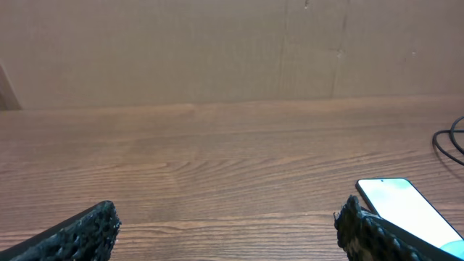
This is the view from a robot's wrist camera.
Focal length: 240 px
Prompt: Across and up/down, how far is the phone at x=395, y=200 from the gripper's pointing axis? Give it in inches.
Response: 8.5 inches right and 5.8 inches down

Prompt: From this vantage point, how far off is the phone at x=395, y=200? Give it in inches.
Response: 12.2 inches

